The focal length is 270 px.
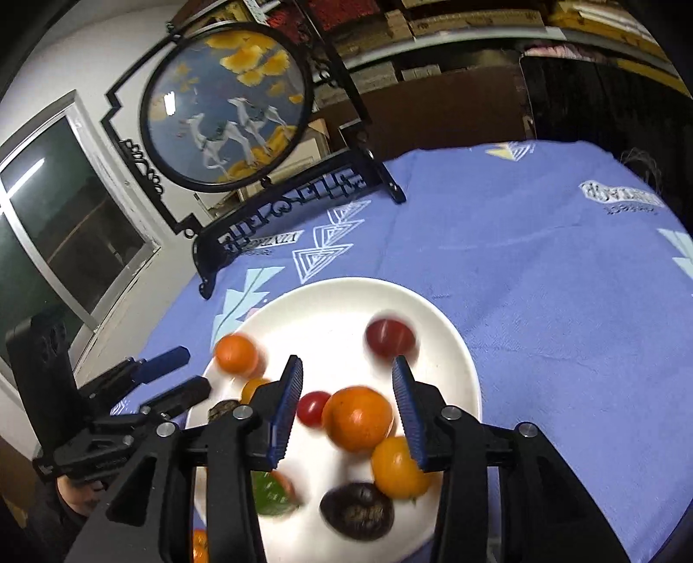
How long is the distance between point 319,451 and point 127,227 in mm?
1466

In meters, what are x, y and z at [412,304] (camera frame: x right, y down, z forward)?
(0.050, 0.007, 0.204)

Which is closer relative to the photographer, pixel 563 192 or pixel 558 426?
pixel 558 426

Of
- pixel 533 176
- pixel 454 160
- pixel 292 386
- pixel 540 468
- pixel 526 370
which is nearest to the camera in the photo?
pixel 540 468

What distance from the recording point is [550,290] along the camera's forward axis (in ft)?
0.618

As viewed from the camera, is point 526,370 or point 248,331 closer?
point 526,370

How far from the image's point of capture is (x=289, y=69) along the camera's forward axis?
0.293 m

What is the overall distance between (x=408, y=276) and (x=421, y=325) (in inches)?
3.66

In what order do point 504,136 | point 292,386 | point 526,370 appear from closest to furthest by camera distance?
point 292,386 → point 526,370 → point 504,136

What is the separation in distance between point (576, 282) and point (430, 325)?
0.500ft

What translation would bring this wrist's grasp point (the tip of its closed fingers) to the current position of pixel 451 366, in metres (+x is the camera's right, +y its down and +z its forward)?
(0.067, 0.010, 0.034)

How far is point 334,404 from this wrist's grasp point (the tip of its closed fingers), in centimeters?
4.6

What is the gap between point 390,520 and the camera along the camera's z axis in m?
0.113

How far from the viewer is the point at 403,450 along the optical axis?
0.421 ft

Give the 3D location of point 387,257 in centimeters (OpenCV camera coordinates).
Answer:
(4.7, -4.5, 31.4)

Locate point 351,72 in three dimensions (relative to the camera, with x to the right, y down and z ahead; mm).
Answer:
(13, -932, 827)

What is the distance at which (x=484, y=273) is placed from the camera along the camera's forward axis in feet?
0.778

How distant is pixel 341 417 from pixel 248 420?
0.293ft

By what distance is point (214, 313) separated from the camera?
0.393 meters

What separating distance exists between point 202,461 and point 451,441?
7.7 centimetres

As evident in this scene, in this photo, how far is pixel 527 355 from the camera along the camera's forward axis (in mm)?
167

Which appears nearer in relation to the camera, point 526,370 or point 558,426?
point 558,426

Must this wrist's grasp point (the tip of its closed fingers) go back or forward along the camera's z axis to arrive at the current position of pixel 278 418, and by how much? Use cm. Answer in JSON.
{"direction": "back", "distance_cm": 5.0}

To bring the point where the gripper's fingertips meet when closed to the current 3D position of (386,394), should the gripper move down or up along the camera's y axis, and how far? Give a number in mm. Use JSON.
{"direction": "down", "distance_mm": 38}

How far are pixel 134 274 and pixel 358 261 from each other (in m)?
1.318

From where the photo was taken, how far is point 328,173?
1.394 ft

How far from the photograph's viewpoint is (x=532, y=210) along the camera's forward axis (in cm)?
25.8
